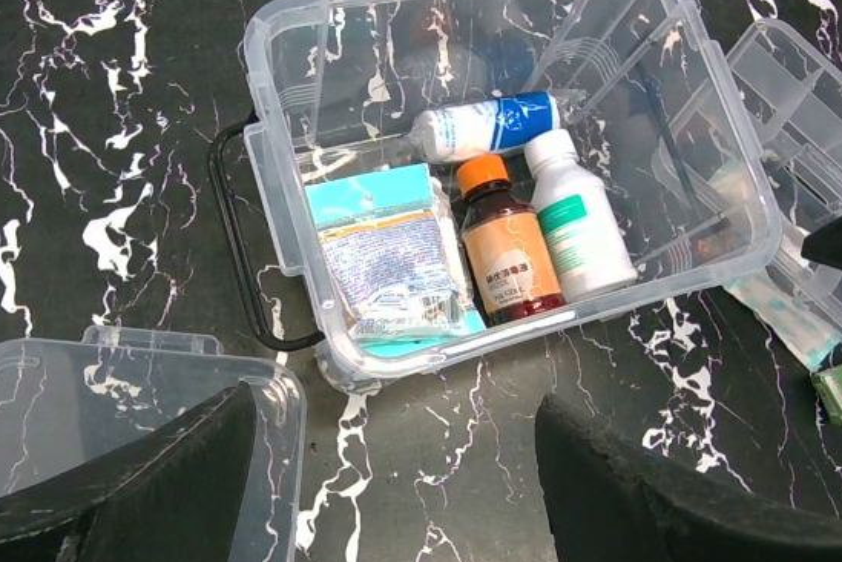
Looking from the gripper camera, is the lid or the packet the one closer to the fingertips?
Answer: packet
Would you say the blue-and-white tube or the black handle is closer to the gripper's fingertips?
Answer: black handle
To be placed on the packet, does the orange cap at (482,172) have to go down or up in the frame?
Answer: down
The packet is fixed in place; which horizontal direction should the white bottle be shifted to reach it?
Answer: left
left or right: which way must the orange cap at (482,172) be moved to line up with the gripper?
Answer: left
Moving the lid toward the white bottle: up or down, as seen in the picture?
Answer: up
